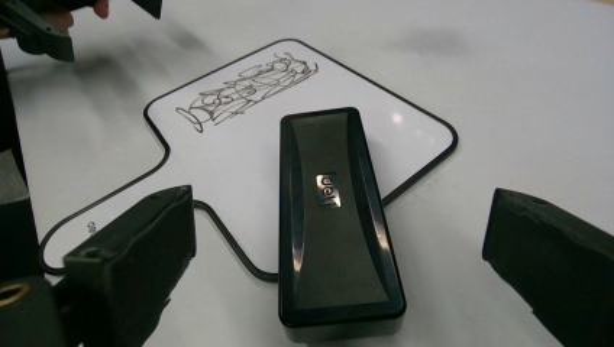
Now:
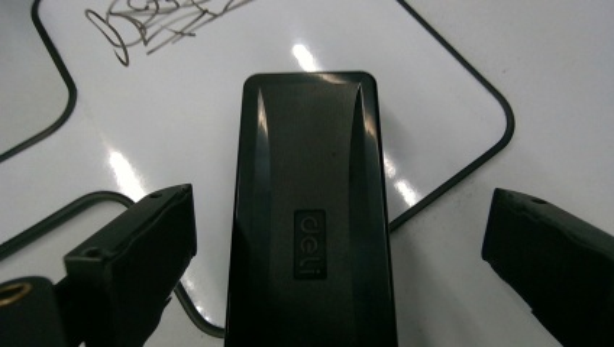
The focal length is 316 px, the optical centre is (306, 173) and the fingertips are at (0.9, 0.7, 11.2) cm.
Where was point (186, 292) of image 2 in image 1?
[245, 254]
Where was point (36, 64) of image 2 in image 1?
[144, 140]
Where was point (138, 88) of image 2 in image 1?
[209, 144]
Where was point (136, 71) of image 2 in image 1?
[208, 135]
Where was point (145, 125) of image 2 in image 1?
[215, 162]
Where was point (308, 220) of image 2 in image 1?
[325, 177]
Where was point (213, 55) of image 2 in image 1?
[256, 121]
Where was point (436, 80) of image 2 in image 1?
[402, 119]
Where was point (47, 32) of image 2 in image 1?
[152, 121]
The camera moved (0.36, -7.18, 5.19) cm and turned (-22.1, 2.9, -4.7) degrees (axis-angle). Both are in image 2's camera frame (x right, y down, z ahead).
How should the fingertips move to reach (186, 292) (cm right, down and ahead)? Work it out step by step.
Same point in image 1: (245, 254)
Lens distortion: small
Without the rotation = (245, 254) rotated by (22.1, -2.9, 4.7) degrees = (228, 125)
Shift in y = 125 − 292 = -167 px
Pixels from centre = 125 − 173 = -48 px
Depth = (focal length × move down − pixels from centre × move ahead) / shift = (316 × (-7.18) − (-48) × 5.19) / (-167) = (-2268.88 − (-249.12)) / (-167) = -2019.76 / (-167) = 12.1 cm
Right of the camera = (x − centre x) × depth / focal length = (186 − 306) × 12.1 / 316 = -4.6 cm
Down from the camera = (y − centre y) × depth / focal length = (292 − 173) × 12.1 / 316 = 4.6 cm
Offset = (right, down, depth) − fingertips = (-4.6, 4.6, 12.1) − (0.9, 0.7, 11.2) = (-5.5, 3.9, 0.9) cm
Is that point where the fingertips would close? no
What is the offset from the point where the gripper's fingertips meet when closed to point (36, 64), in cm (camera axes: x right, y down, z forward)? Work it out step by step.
Same point in image 1: (144, 140)
Lens distortion: small
Without the rotation = (144, 140) rotated by (22.1, -2.9, 4.7) degrees = (108, -16)
Shift in y = -16 − 64 = -80 px
Pixels from centre = -16 − 173 = -189 px
Depth = (focal length × move down − pixels from centre × move ahead) / shift = (316 × (-7.18) − (-189) × 5.19) / (-80) = (-2268.88 − (-980.91)) / (-80) = -1287.97 / (-80) = 16.1 cm
Right of the camera ≈ -13.9 cm
Down from the camera ≈ -5.6 cm
Offset = (right, down, depth) − fingertips = (-13.9, -5.6, 16.1) − (0.9, 0.7, 11.2) = (-14.8, -6.3, 4.9) cm
Is that point where the fingertips would close? no
